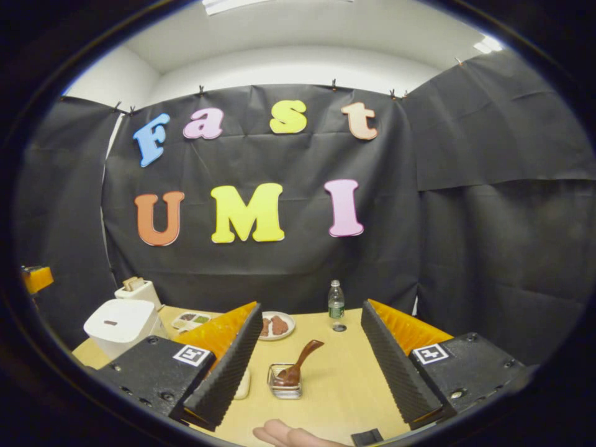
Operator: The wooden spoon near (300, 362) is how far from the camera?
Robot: It's 36.5 cm away.
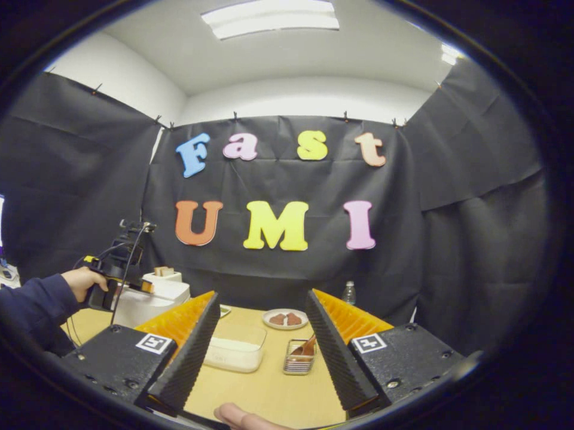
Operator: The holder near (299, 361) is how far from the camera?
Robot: It's 34.2 cm away.
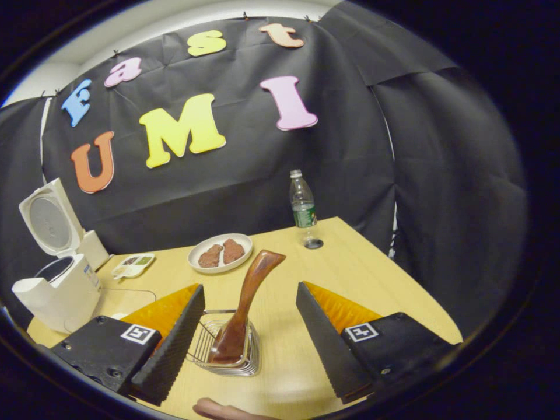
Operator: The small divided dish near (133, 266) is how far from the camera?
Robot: It's 48.5 cm away.
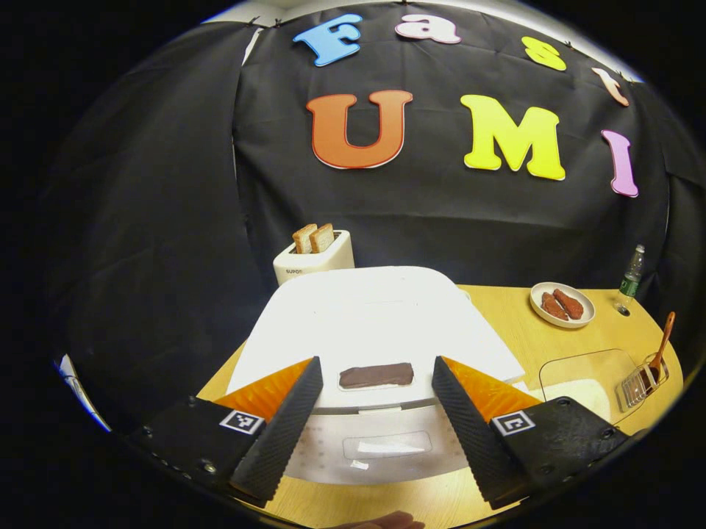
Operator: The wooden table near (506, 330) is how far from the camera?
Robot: It's 38.8 cm away.
